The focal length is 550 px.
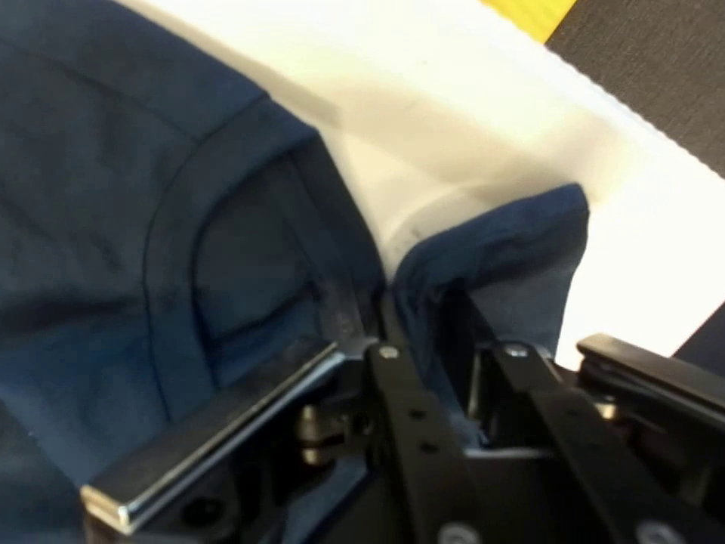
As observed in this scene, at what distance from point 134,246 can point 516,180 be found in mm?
108

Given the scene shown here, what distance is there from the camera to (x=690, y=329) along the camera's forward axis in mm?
216

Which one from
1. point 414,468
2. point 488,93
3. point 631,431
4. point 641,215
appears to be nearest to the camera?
point 414,468

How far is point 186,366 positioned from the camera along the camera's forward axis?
0.497 ft

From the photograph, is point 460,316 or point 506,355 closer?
point 506,355

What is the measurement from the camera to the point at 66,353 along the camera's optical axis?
0.145 metres

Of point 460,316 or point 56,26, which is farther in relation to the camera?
point 460,316

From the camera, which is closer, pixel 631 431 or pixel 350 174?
pixel 631 431

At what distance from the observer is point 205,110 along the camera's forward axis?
134 millimetres

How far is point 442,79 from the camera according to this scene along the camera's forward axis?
0.139 metres

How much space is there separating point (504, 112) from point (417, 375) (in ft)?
0.244

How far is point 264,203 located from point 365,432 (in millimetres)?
66

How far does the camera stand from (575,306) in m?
0.196

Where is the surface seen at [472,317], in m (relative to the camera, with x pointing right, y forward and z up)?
(0.030, 0.152, -0.012)

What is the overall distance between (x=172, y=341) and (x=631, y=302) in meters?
0.156

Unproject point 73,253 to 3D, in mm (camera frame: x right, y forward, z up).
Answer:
(-75, 139, 5)

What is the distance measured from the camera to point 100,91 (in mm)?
128

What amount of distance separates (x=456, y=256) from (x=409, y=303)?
19 mm

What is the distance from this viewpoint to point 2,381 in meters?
0.140

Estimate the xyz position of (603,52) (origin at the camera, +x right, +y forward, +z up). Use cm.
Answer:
(49.7, 118.2, 45.6)

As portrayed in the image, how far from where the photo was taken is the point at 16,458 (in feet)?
0.499

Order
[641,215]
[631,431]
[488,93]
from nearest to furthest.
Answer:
[631,431], [488,93], [641,215]

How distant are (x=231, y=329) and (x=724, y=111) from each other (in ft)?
5.048
